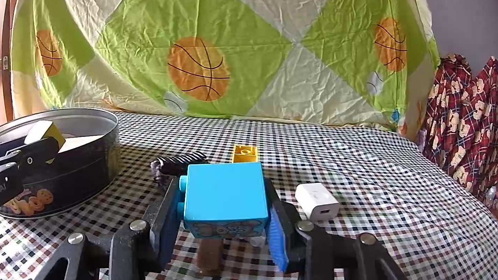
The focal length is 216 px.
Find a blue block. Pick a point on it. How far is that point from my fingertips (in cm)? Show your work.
Where the fingertips would meet: at (221, 187), depth ≈ 12.9 cm
Blue block: at (225, 192), depth ≈ 9.9 cm
Ahead = object depth − fingertip depth = 9.9 − 12.9 = -3.0 cm
Right of the fingertips ≈ 0.1 cm
Down from the fingertips ≈ -0.6 cm
Distance = √(ahead² + right² + down²) = √((-3.0)² + 0.1² + (-0.6)²) = 3.1 cm
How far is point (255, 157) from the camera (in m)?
0.269
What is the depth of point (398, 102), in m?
0.466
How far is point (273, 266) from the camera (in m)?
0.148
